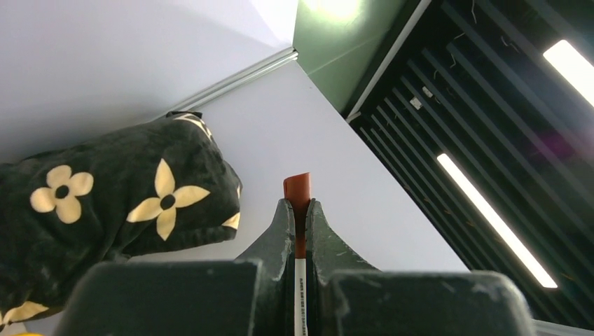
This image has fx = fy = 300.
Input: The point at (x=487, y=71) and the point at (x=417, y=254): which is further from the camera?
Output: the point at (x=487, y=71)
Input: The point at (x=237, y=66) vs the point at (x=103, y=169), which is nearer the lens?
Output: the point at (x=103, y=169)
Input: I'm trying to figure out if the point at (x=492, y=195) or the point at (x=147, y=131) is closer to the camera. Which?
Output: the point at (x=147, y=131)
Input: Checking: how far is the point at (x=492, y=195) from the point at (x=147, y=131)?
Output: approx. 2.375 metres
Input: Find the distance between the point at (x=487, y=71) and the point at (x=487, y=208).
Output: approx. 1.097 metres
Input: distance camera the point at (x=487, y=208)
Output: approx. 2.329 metres
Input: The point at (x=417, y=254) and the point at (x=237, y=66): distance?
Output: approx. 0.764 metres
